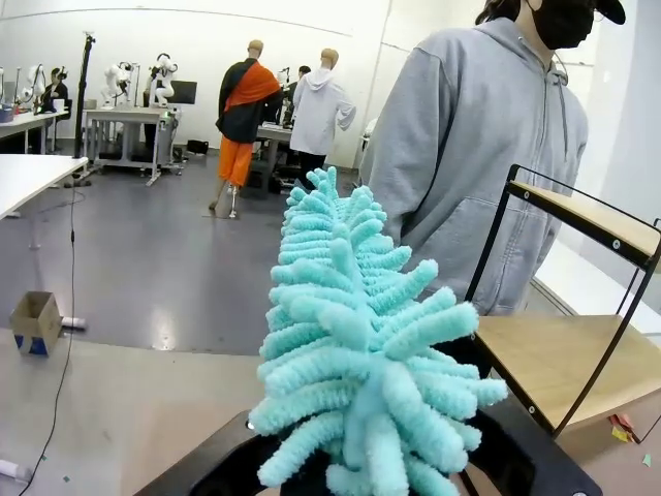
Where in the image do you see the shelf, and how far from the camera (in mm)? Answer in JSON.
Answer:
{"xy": [578, 358], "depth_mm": 399}

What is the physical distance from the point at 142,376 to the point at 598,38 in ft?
9.749

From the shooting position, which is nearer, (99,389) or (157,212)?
(99,389)

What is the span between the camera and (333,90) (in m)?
2.727

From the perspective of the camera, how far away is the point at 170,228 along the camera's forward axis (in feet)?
9.263

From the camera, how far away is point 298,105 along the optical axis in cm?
279.8

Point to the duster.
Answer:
[357, 341]

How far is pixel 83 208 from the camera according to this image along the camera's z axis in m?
2.833

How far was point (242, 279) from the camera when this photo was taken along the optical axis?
2.354 m

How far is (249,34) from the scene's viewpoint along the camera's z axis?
4623mm

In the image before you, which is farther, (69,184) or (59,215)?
(69,184)

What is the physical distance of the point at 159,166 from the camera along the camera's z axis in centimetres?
399.2

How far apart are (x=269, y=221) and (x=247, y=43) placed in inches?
121.06

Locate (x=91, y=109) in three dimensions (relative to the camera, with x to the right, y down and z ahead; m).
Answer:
(-2.583, -1.559, 3.241)

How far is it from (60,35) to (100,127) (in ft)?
7.204

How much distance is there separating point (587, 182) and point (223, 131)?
8.685 feet

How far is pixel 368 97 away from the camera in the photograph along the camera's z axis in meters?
5.374

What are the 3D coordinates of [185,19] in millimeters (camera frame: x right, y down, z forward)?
(-2081, -3345, 4323)

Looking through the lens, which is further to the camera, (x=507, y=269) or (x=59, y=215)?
(x=59, y=215)
